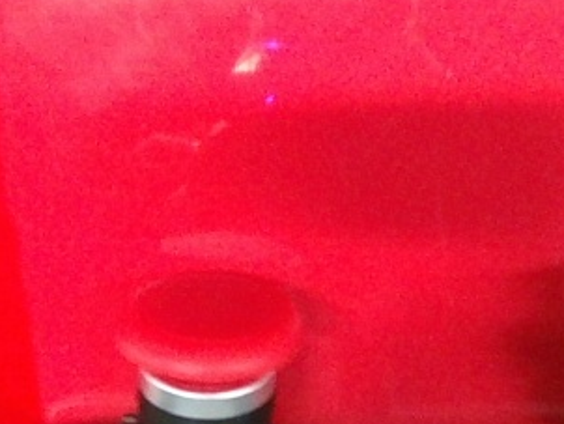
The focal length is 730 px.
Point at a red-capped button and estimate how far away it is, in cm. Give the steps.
Location: (200, 327)
Edges: (124, 329), (299, 329)
Apparent size = 299 − 124 = 175 px
Actual size ≈ 3.6 cm
Distance from the camera = focal length × actual size / apparent size = 730 × 3.6 / 175 = 15.0 cm
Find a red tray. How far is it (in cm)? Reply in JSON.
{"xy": [404, 55], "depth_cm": 14.8}
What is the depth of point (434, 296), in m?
0.16
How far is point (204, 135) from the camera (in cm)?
15.6
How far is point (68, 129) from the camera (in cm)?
15.8
